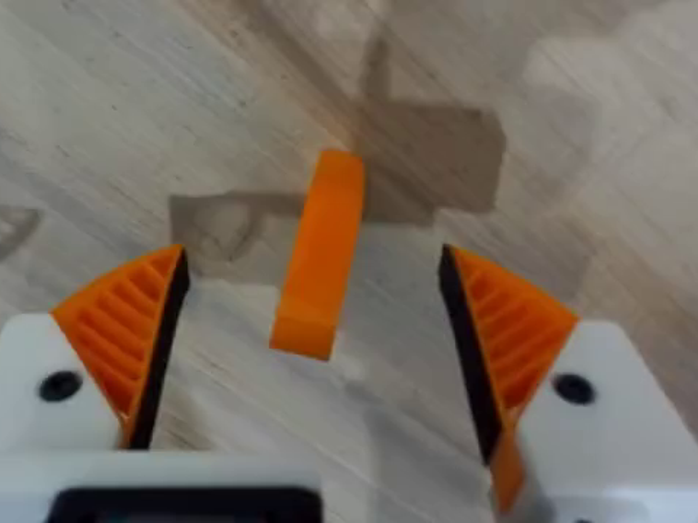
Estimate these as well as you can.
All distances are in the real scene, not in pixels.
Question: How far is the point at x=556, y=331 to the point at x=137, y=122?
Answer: 0.186 m

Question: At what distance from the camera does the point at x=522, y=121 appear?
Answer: 0.221 m

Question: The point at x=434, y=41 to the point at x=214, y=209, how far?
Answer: 0.118 m

